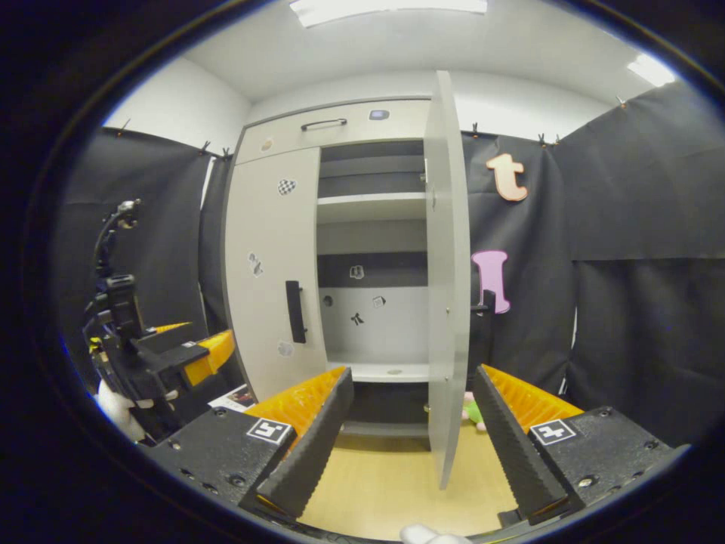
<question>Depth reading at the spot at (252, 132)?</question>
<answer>approximately 53.3 centimeters</answer>
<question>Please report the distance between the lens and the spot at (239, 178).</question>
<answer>approximately 53.1 centimeters</answer>
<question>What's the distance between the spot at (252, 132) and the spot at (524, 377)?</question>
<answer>approximately 163.2 centimeters</answer>
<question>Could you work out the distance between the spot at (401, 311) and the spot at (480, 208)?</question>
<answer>approximately 63.8 centimeters</answer>
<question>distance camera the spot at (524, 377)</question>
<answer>approximately 93.9 centimeters</answer>
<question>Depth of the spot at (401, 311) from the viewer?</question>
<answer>approximately 78.8 centimeters</answer>
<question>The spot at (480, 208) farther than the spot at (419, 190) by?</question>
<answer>approximately 23.0 centimeters</answer>
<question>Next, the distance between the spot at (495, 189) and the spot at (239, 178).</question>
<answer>approximately 104.0 centimeters</answer>
